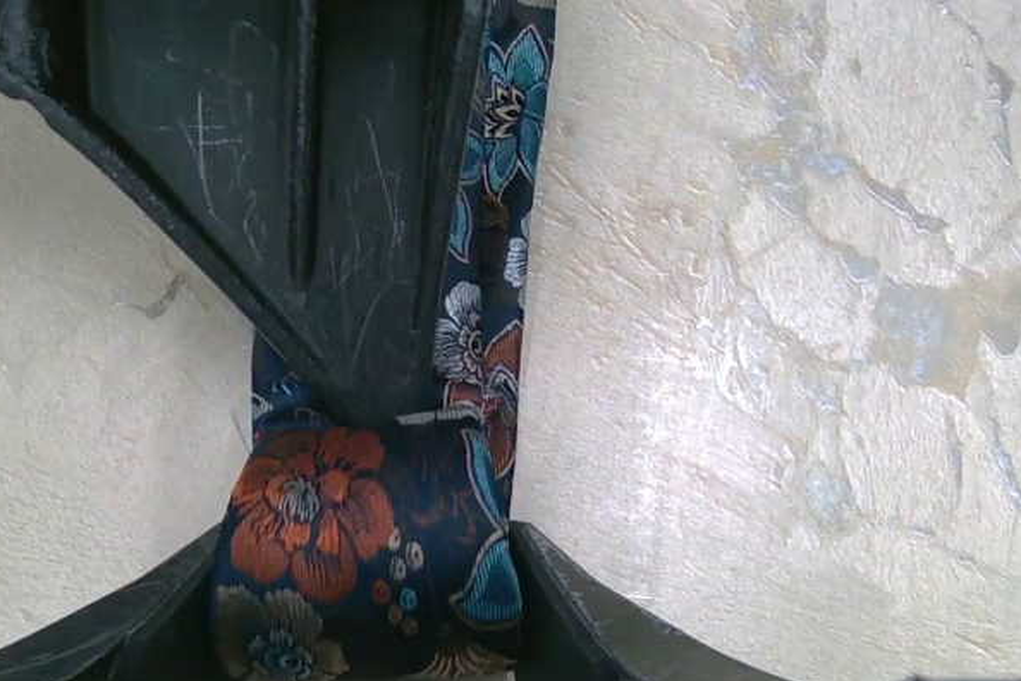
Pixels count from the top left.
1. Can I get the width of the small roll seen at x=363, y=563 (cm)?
4.5 cm
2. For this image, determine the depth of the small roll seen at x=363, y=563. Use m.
0.114 m
